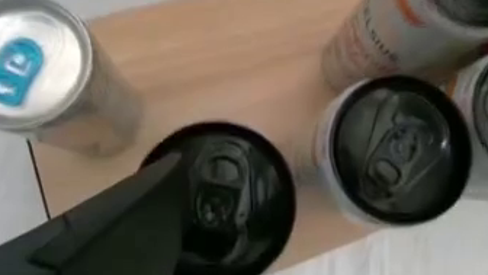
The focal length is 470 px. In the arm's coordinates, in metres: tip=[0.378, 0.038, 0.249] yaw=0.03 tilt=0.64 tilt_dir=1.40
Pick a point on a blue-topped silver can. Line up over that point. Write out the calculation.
Blue-topped silver can: at (22, 66)
Where the gripper would land: (301, 197)
Error right in the picture ≈ -0.105 m
Error up in the picture ≈ 0.049 m
Picture right, in the arm's axes = (cos(yaw), sin(yaw)) = (cos(0.03), sin(0.03)) = (1.000, 0.030)
Picture up, in the arm's axes = (-sin(yaw), cos(yaw)) = (-0.030, 1.000)
Move = error right · picture right + error up · picture up = -0.105 · (1.000, 0.030) + 0.049 · (-0.030, 1.000) = (-0.106, 0.046) m
New position = tip + move = (0.378, 0.038) + (-0.106, 0.046) = (0.272, 0.084) m
Distance to move = √((-0.106)² + 0.046²) = 0.116 m
Lined up already (within 0.02 m)? 0.116 ≥ 0.02, so no
